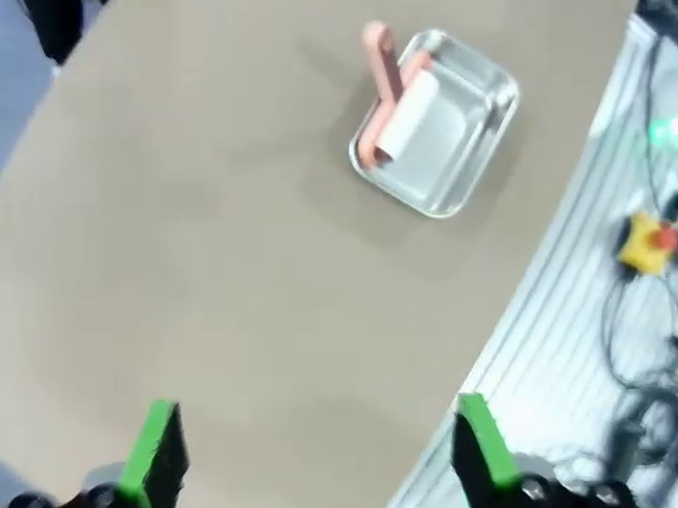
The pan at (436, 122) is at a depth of 52.8 cm.
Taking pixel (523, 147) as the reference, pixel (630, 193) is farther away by 17.3 cm.
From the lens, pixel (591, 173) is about 70.3 cm away.
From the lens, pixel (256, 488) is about 50.2 cm away.
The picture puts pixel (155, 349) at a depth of 49.4 cm.
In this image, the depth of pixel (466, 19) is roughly 53.8 cm.
